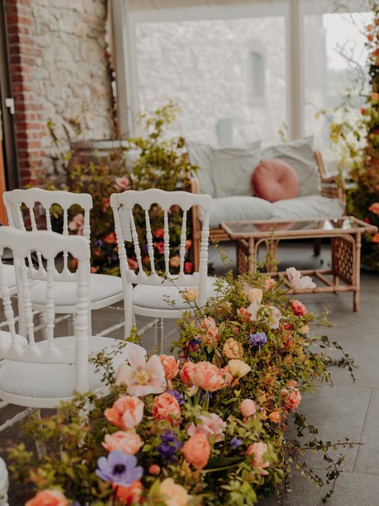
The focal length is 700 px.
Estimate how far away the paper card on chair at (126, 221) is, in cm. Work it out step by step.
Edge pixels: (124, 206), (125, 240)
Real span ≈ 12.4 cm
Apparent span = √((125 - 124)² + (240 - 206)²) = 34 px
Depth = focal length · real span / apparent span = 700 · 12.4 / 34 = 255.3 cm
